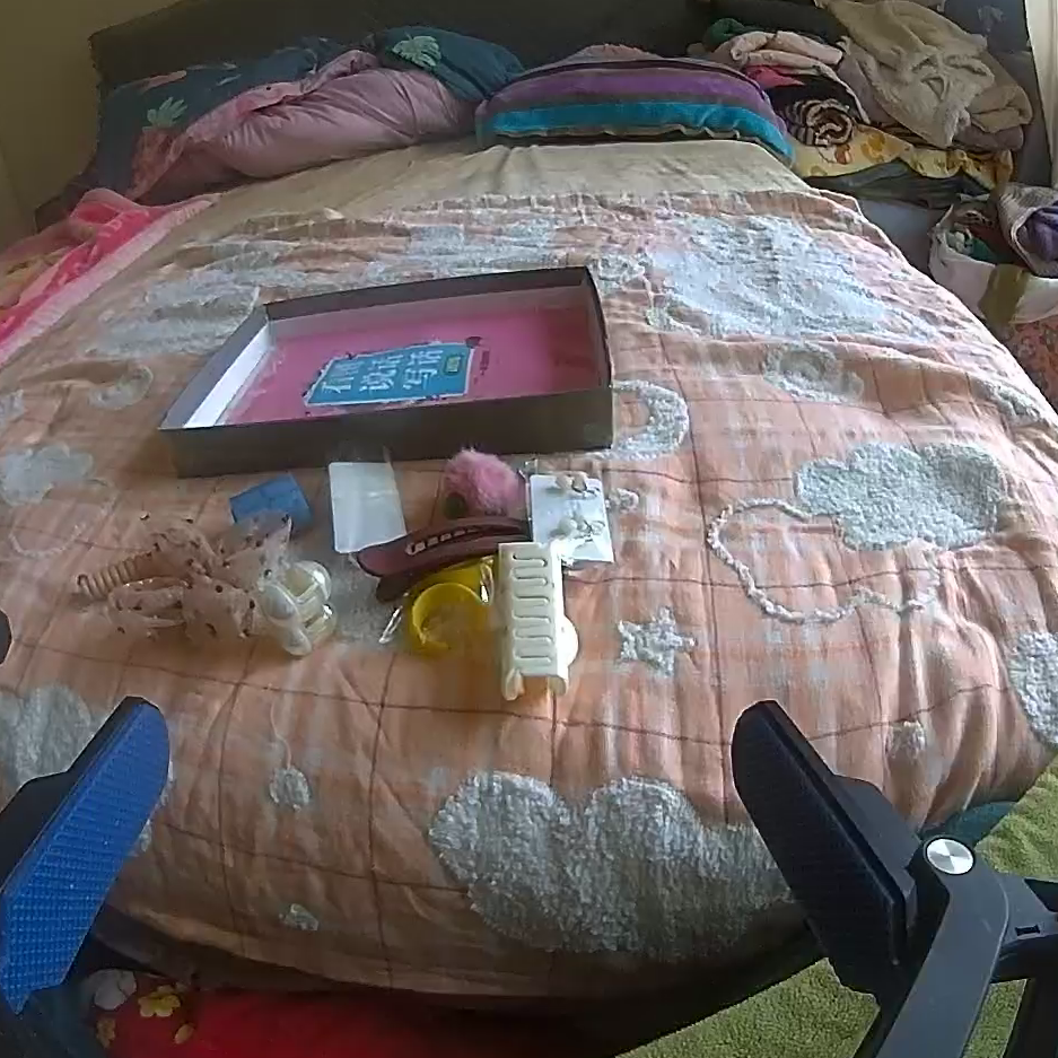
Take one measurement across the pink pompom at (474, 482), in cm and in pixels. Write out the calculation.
True size ≈ 4.5 cm
Endpoints: (441, 484), (523, 481)
Size in pixels = sqrt((523 - 441)^2 + (484 - 481)^2) = 82 px
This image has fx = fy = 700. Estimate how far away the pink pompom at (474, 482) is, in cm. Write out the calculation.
Depth = focal length * true size / size in pixels = 700 * 4.5 / 82 = 38.4 cm
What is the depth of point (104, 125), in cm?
135.5
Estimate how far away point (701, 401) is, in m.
0.43
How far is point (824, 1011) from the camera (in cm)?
15.5
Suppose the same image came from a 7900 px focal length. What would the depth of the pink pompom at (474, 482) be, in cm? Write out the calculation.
Depth = focal length * true size / size in pixels = 7900 * 4.5 / 82 = 433.5 cm
